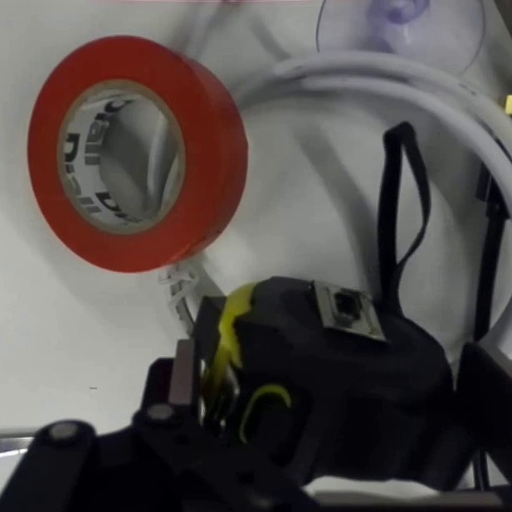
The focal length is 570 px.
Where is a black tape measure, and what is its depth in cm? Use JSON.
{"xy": [335, 373], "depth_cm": 14.4}
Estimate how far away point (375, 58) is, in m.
0.164
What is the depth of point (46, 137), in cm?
17.0
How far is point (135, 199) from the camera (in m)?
0.193
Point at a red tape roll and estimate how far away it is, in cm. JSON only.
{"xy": [219, 166], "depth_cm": 15.4}
